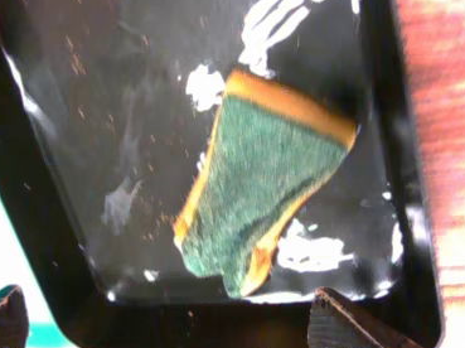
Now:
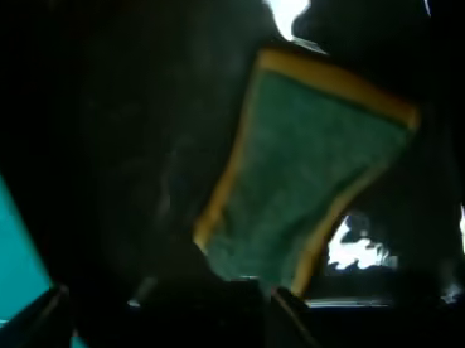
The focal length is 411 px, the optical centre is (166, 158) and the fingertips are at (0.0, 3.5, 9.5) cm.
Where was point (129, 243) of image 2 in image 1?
[108, 240]
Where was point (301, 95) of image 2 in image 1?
[258, 116]
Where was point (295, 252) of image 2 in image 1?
[251, 251]
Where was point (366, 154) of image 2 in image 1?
[311, 167]
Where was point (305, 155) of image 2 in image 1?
[261, 167]
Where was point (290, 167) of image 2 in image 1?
[249, 176]
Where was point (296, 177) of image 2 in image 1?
[254, 185]
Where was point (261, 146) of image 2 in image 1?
[225, 157]
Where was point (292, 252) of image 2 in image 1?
[249, 251]
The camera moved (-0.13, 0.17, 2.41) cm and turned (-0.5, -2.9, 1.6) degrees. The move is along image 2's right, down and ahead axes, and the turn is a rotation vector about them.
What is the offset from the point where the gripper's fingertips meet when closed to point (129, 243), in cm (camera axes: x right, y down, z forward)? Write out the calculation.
Same point in image 1: (108, 240)
Lens distortion: small
Without the rotation = (108, 240) rotated by (0.5, 2.9, -1.6) degrees = (131, 237)
Disparity in y = 237 - 243 = -6 px, too small to triangulate
Estimated depth ≈ 22.3 cm
Right of the camera = (x - centre x) * depth / focal length = (129 - 166) * 22.3 / 411 = -2.0 cm
Down from the camera = (y - centre y) * depth / focal length = (243 - 158) * 22.3 / 411 = 4.6 cm
From the fingertips = (right, down, depth) - fingertips = (-2.0, 4.6, 22.3) - (0.0, 3.5, 9.5) = (-2.0, 1.1, 12.8) cm
Between the fingers? no
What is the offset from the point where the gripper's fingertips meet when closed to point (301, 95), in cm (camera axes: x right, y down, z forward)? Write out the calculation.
Same point in image 1: (258, 116)
Lens distortion: small
Without the rotation = (258, 116) rotated by (0.5, 2.9, -1.6) degrees = (279, 109)
Disparity in x = 279 - 301 = -22 px
Pixels from centre = 279 - 166 = 113 px
Depth = (focal length * move right - pixels from centre * move ahead) / disparity = (411 * (-0.13) - 113 * 2.41) / (-22) = (-53.43 - 272.33) / (-22) = -325.76 / (-22) = 14.8 cm
Right of the camera = (x - centre x) * depth / focal length = (301 - 166) * 14.8 / 411 = 4.9 cm
Down from the camera = (y - centre y) * depth / focal length = (95 - 158) * 14.8 / 411 = -2.3 cm
From the fingertips = (right, down, depth) - fingertips = (4.9, -2.3, 14.8) - (0.0, 3.5, 9.5) = (4.9, -5.8, 5.3) cm
Between the fingers? no
